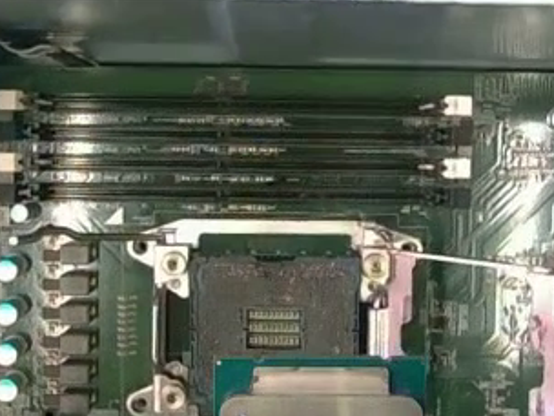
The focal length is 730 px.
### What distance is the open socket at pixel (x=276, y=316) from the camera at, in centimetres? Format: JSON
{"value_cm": 25.4}

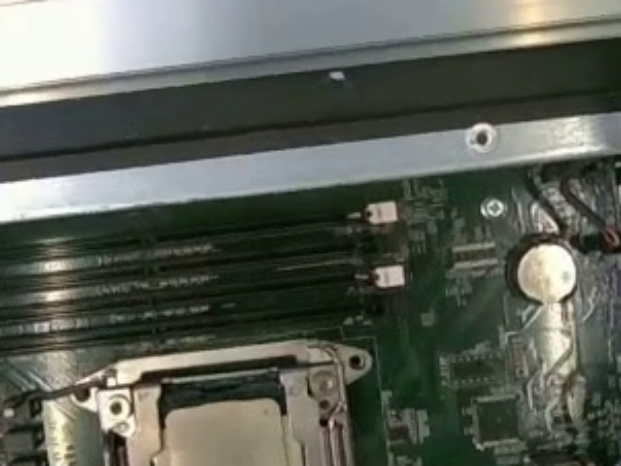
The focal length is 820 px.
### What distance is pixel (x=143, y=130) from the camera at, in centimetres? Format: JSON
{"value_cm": 12.9}

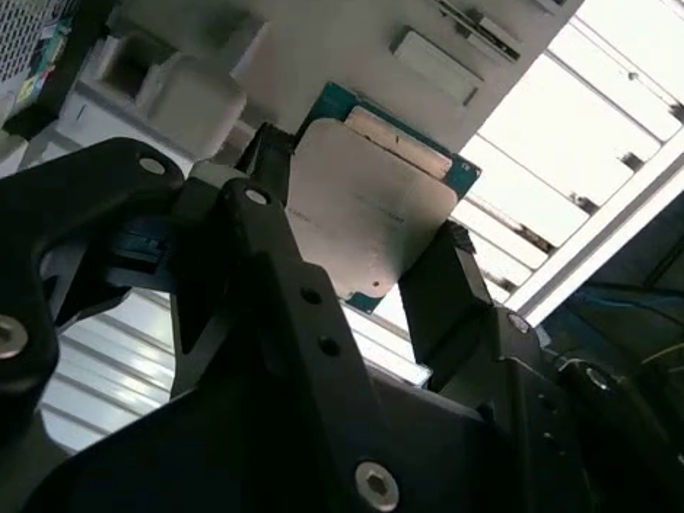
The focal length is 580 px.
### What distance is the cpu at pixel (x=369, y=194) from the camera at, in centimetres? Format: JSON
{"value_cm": 14.5}

